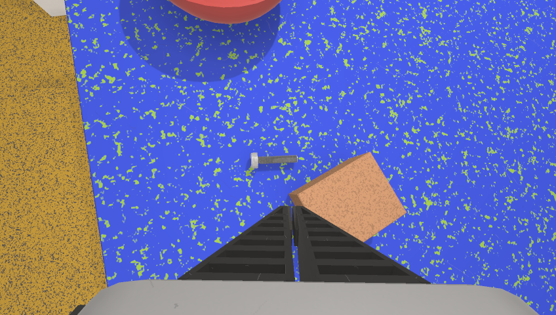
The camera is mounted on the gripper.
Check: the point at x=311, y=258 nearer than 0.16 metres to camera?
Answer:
yep
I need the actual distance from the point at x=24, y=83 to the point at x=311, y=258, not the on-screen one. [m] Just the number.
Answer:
1.693
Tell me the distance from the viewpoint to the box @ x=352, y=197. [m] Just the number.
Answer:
0.173
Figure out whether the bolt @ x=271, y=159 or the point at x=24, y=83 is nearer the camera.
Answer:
bolt @ x=271, y=159
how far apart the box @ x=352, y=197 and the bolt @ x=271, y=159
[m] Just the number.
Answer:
0.080
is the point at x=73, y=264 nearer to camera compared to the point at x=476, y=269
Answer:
nope
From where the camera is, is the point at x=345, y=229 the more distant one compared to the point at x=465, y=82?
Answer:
nope
